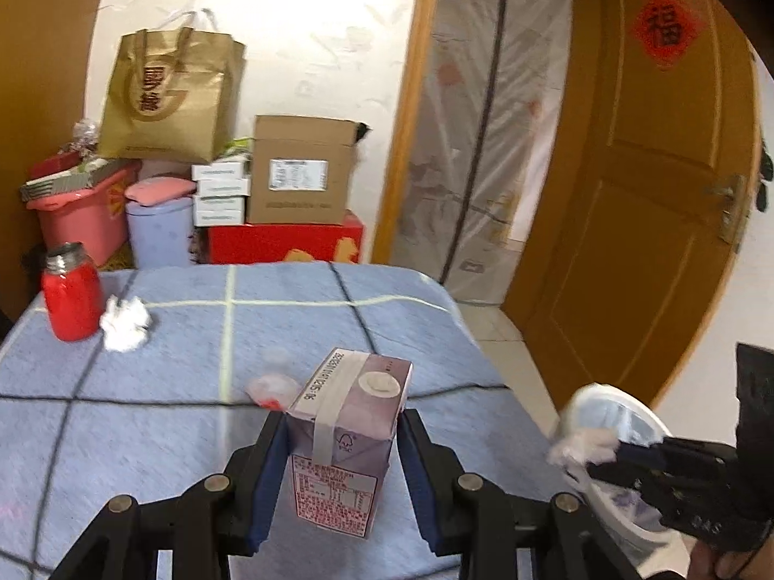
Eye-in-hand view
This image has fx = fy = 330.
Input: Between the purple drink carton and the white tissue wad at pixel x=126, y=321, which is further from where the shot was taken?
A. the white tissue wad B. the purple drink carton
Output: A.
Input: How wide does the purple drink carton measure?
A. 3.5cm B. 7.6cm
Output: A.
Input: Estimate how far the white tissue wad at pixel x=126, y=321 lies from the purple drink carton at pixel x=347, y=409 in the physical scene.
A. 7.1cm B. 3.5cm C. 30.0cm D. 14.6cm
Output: C.
